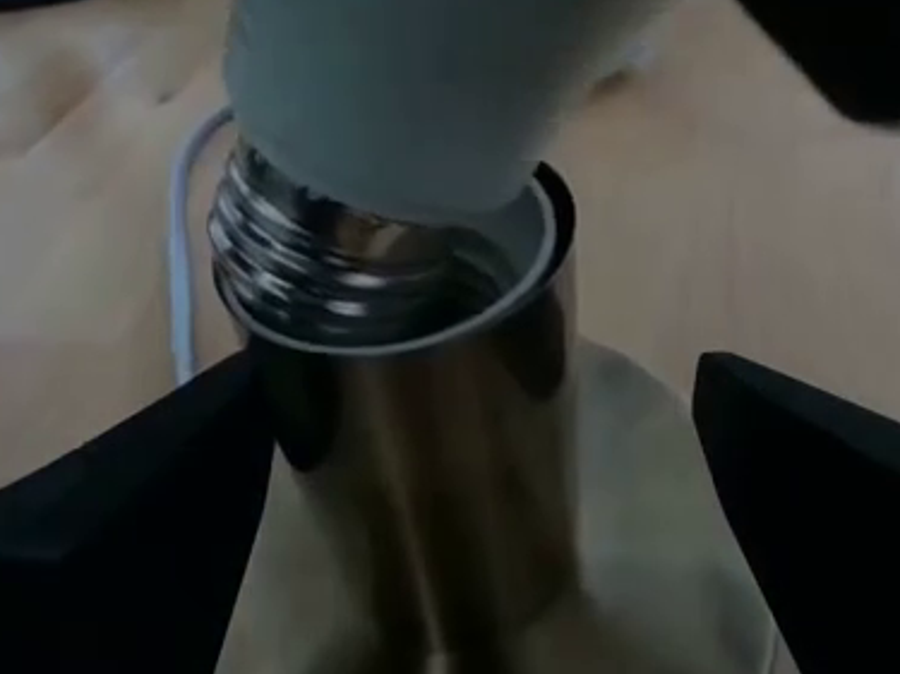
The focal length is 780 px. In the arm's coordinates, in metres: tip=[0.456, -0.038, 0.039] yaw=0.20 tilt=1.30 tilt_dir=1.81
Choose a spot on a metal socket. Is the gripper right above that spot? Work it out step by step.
Metal socket: pixel (406, 413)
Going straight down, the gripper lands at: (486, 384)
Error right in the picture ≈ -0.009 m
Error up in the picture ≈ -0.016 m
Picture right, in the arm's axes = (cos(yaw), sin(yaw)) = (cos(0.20), sin(0.20)) = (0.980, 0.199)
Picture up, in the arm's axes = (-sin(yaw), cos(yaw)) = (-0.199, 0.980)
Move = error right · picture right + error up · picture up = -0.009 · (0.980, 0.199) + (-0.016) · (-0.199, 0.980) = (-0.006, -0.017) m
Goal = tip + move = (0.456, -0.038) + (-0.006, -0.017) = (0.450, -0.055) m
Length of the move = √((-0.006)² + (-0.017)²) = 0.018 m
Lined up (within 0.02 m)? 0.018 < 0.02, so yes
